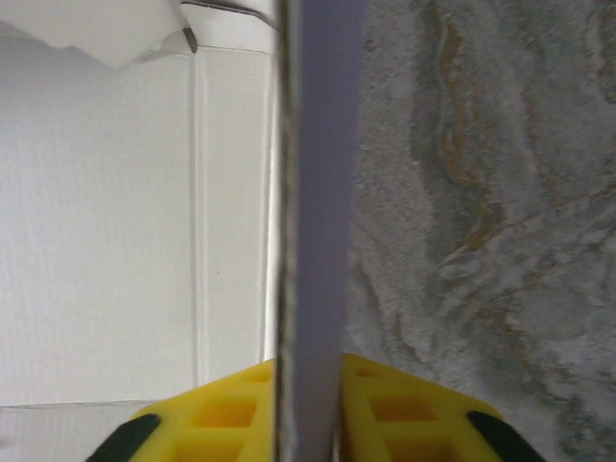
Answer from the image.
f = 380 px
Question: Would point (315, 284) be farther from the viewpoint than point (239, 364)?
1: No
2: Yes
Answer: 1

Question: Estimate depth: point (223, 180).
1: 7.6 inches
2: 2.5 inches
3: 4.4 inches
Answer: 1

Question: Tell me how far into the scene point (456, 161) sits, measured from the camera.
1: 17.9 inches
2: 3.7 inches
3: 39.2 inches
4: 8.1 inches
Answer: 4

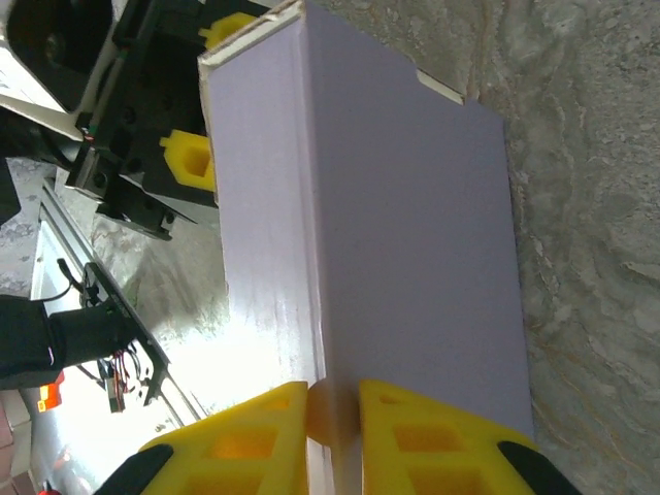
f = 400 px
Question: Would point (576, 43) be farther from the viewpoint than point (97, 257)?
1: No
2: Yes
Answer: 1

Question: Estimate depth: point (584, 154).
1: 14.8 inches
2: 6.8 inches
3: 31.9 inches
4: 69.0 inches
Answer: 2

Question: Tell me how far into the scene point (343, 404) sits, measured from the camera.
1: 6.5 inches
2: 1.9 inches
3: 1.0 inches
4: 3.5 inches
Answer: 4

